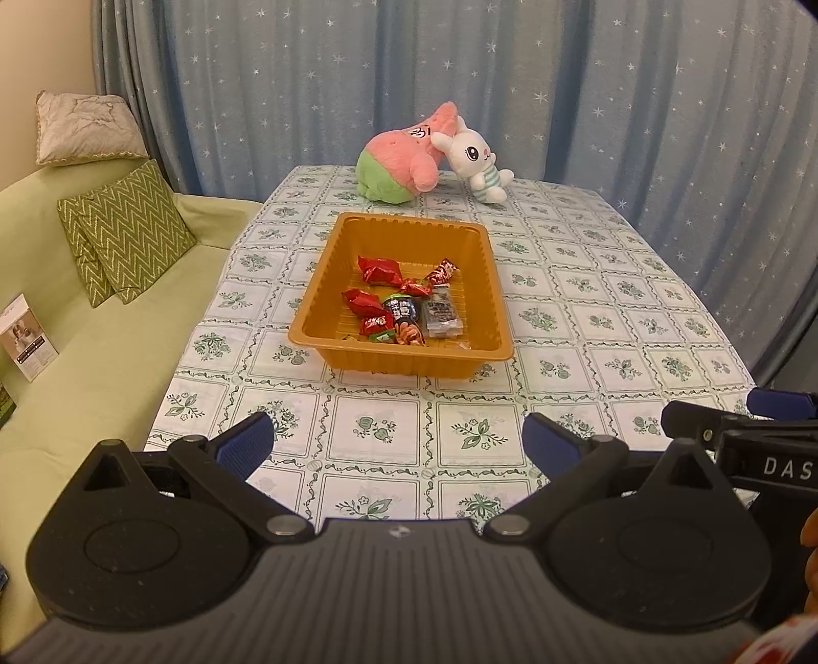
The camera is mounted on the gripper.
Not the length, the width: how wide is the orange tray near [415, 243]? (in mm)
209 mm
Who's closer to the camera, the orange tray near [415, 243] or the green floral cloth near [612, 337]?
the green floral cloth
